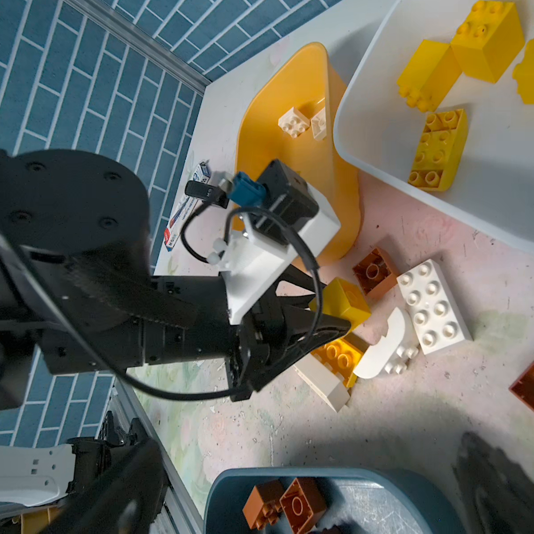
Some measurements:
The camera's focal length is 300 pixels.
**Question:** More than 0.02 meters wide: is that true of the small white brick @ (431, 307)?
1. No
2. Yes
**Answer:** 2

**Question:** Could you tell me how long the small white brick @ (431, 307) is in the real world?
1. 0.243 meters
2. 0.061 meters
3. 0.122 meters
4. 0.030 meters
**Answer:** 2

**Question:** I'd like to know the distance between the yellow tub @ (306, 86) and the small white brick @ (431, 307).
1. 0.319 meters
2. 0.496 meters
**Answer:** 1

